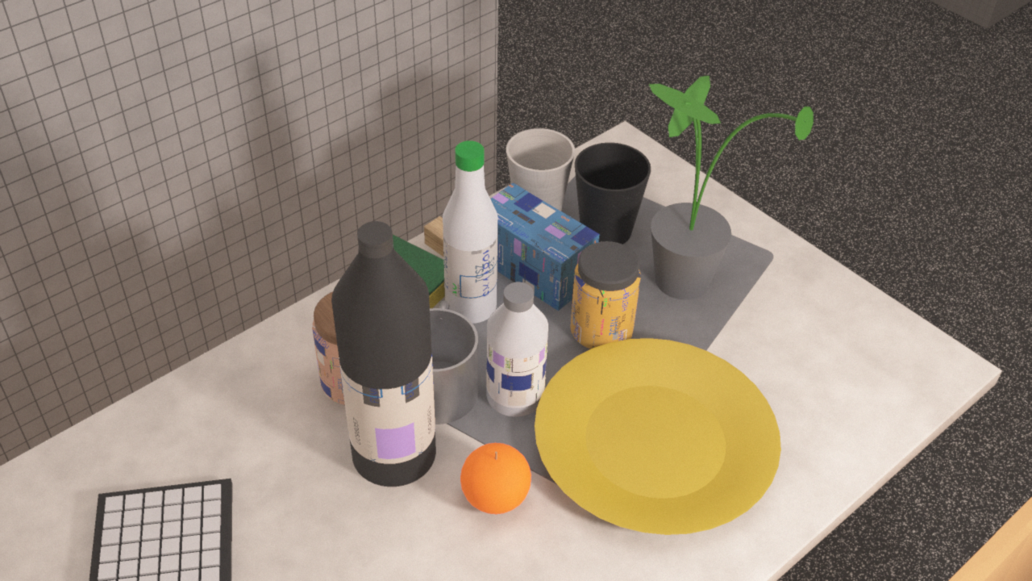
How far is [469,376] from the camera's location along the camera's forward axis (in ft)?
3.98

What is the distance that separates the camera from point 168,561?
3.611 feet

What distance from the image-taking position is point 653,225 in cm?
134.5

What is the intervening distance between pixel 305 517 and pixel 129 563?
17.0 centimetres

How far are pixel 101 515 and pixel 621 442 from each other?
52.7 cm

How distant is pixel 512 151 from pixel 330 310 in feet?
1.16

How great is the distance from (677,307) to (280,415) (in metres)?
0.47

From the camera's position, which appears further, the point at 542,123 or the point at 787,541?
the point at 542,123

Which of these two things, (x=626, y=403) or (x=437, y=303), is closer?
(x=626, y=403)

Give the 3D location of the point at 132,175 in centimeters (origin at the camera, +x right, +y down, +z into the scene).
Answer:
(-48.3, -14.5, 146.5)

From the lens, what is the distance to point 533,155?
57.54 inches

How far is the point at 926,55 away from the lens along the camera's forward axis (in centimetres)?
319.6

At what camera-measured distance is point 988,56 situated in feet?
10.50

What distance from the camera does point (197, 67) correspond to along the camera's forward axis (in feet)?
4.72

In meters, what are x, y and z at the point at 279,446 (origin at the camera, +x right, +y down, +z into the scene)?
(-0.248, 0.164, 1.218)

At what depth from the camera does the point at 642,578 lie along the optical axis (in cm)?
111.8

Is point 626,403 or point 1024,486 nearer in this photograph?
point 626,403
